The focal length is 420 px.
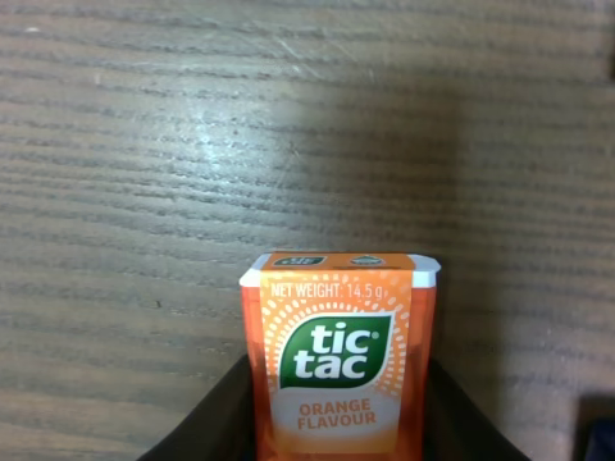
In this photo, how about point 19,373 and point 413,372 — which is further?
point 19,373

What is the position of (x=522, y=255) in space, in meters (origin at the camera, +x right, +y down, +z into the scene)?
(0.048, 0.006, 0.090)

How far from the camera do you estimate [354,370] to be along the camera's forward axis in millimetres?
77

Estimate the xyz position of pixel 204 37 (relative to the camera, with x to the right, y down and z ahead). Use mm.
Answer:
(-21, -39, 86)

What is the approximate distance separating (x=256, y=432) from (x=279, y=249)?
37 millimetres

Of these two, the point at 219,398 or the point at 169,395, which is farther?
the point at 169,395

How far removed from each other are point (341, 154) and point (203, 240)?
0.117 feet

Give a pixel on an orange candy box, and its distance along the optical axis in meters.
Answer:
[340,338], 0.077 meters

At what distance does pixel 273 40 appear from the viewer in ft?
0.280

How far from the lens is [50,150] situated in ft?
0.299

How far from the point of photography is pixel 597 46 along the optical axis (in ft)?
0.270

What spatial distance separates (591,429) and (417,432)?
2.31 inches

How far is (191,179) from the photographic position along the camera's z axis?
0.091 metres

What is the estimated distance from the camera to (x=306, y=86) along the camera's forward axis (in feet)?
0.284

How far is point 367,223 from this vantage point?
0.297ft

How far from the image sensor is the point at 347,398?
0.257 feet

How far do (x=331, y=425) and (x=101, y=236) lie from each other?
63 mm

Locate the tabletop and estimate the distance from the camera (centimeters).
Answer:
(123, 192), 9.2 centimeters
